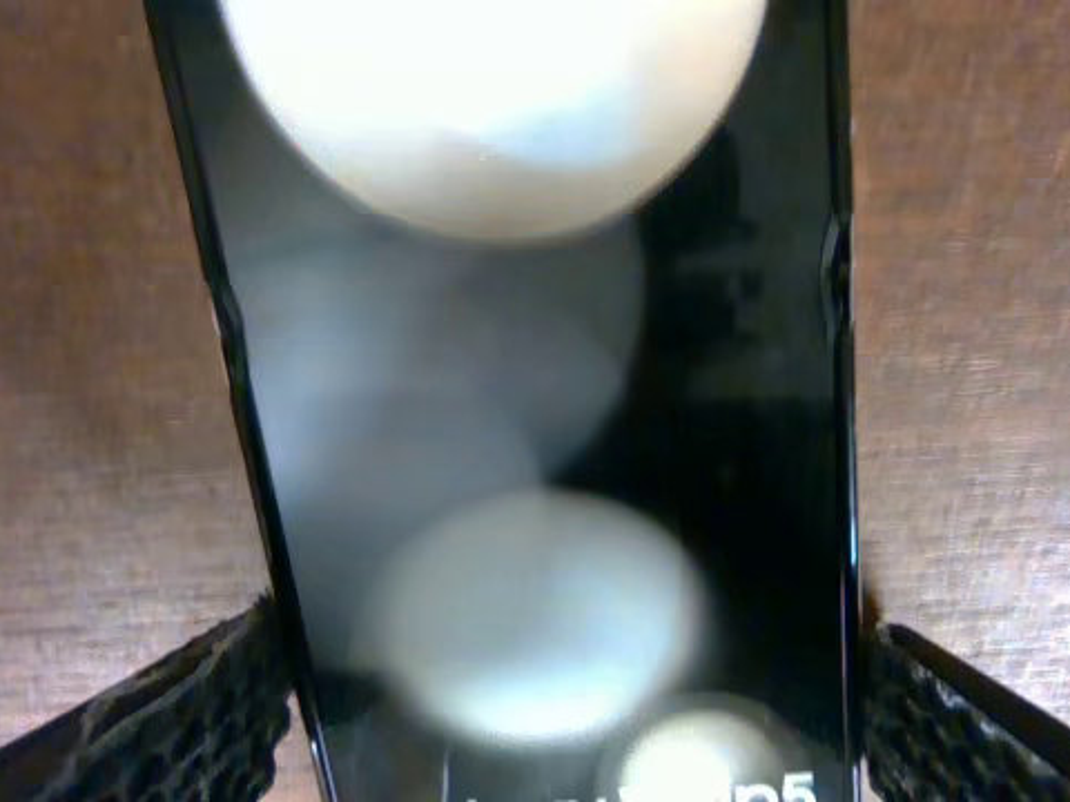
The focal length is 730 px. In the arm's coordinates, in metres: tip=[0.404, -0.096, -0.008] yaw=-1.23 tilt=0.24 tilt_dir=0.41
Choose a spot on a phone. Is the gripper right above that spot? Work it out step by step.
Phone: at (567, 402)
Spot straight below the gripper: (580, 657)
Gap right in the image ≈ -0.001 m
Gap up in the image ≈ 0.035 m
Image right, in the arm's axes = (cos(yaw), sin(yaw)) = (cos(-1.23), sin(-1.23)) = (0.334, -0.942)
Image up, in the arm's axes = (-sin(yaw), cos(yaw)) = (0.942, 0.334)
Move = gap right × image right + gap up × image up = -0.001 × (0.334, -0.942) + 0.035 × (0.942, 0.334) = (0.033, 0.013) m
Goal = tip + move = (0.404, -0.096) + (0.033, 0.013) = (0.437, -0.083) m
Length of the move = √(0.033² + 0.013²) = 0.035 m
Lined up (within 0.02 m)? 0.035 ≥ 0.02, so no
